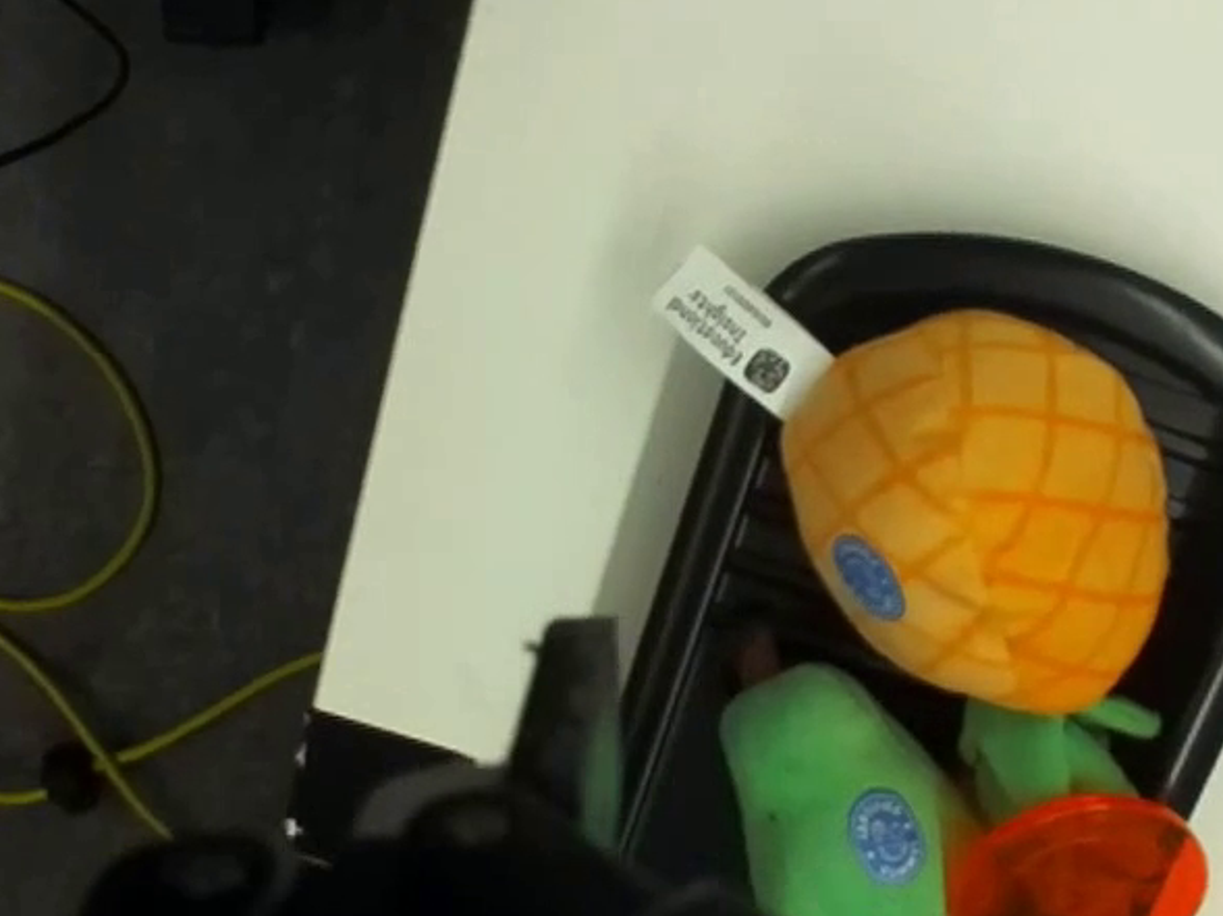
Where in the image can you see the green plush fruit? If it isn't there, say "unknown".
(837, 813)

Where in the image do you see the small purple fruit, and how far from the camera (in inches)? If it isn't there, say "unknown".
unknown

